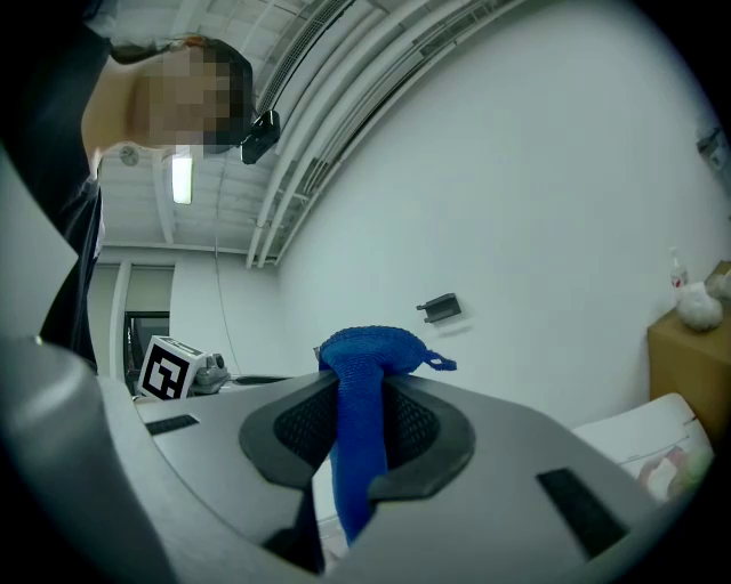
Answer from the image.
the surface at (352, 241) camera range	131 cm.
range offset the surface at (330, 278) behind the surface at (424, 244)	64 cm.
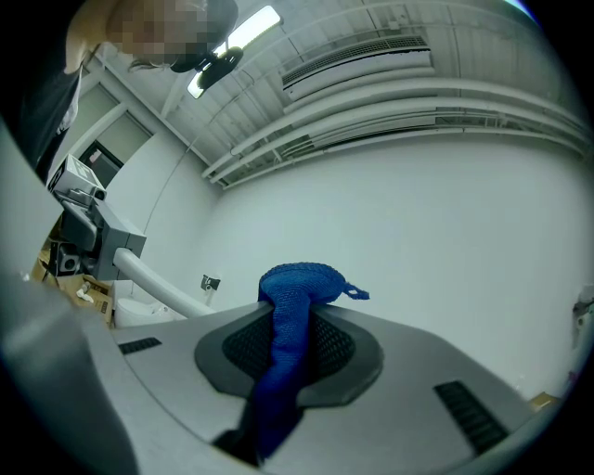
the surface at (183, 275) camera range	175 cm.
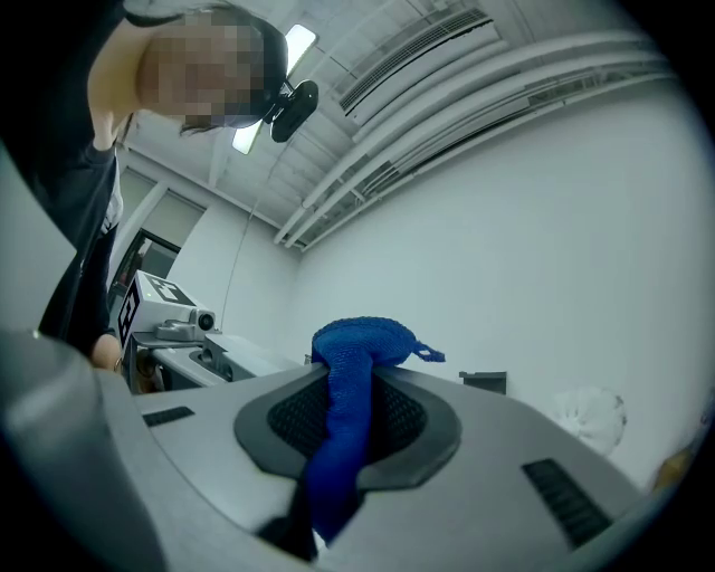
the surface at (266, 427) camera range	5 cm.
